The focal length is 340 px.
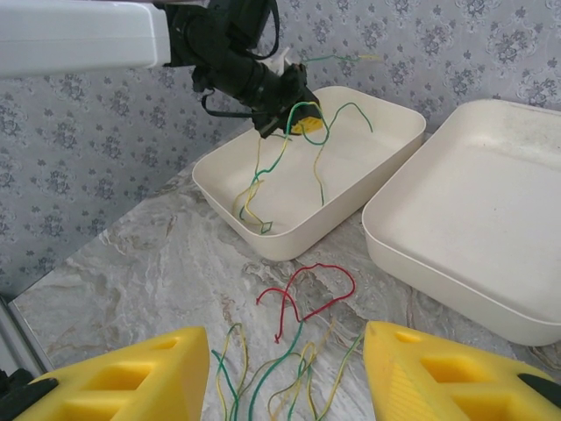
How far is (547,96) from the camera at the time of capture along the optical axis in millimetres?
520

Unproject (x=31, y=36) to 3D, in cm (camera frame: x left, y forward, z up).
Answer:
(18.7, 25.4, 13.1)

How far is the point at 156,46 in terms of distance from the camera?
1.056 ft

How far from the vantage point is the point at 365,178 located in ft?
1.636

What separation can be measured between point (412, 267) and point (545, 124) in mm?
357

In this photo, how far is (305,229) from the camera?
18.57 inches

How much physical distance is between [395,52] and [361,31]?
0.078 metres

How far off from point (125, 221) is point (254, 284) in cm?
31.6

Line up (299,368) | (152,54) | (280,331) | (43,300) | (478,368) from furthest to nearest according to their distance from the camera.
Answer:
(43,300) → (280,331) → (299,368) → (152,54) → (478,368)

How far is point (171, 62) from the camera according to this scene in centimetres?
34.3

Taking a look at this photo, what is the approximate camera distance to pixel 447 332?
15.73 inches

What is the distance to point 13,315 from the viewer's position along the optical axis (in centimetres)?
55.1

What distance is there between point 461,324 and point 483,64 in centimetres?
41.5

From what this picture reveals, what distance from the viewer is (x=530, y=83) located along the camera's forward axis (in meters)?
0.523

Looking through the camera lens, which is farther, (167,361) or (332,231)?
(332,231)

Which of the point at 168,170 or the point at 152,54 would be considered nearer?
the point at 152,54

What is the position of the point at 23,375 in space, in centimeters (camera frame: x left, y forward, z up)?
(35.2, 46.2, -22.5)

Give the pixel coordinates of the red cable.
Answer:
[331, 303]
